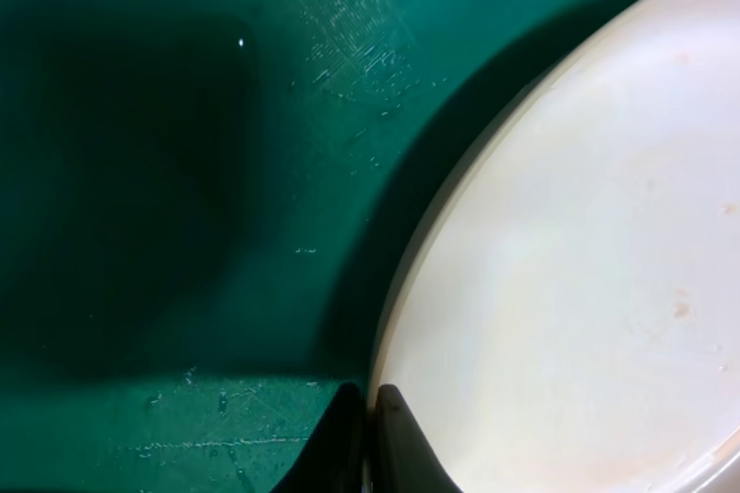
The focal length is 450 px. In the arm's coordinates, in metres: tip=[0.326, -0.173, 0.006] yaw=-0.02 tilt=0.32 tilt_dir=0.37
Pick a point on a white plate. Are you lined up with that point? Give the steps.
White plate: pixel (565, 358)
Spot straight below the gripper: (351, 376)
Error right in the image ≈ 0.058 m
Error up in the image ≈ -0.003 m
Image right, in the arm's axes = (cos(yaw), sin(yaw)) = (cos(-0.02), sin(-0.02)) = (1.000, -0.020)
Image up, in the arm's axes = (-sin(yaw), cos(yaw)) = (0.020, 1.000)
Move = error right × image right + error up × image up = 0.058 × (1.000, -0.020) + (-0.003) × (0.020, 1.000) = (0.058, -0.004) m
Target = tip + move = (0.326, -0.173) + (0.058, -0.004) = (0.384, -0.177) m
Length of the move = √(0.058² + (-0.004)²) = 0.058 m
Lined up (within 0.02 m)? 0.058 ≥ 0.02, so no
